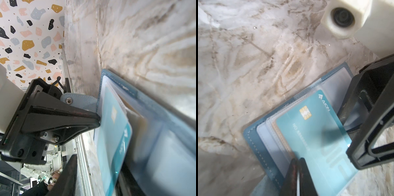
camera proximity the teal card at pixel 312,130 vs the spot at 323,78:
the teal card at pixel 312,130
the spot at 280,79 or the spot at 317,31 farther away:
the spot at 317,31
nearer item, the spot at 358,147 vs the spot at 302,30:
the spot at 358,147
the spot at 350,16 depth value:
3.7 in
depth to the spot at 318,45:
6.2 in
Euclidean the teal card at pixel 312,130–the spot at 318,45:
4.4 in
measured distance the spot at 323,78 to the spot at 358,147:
3.3 in
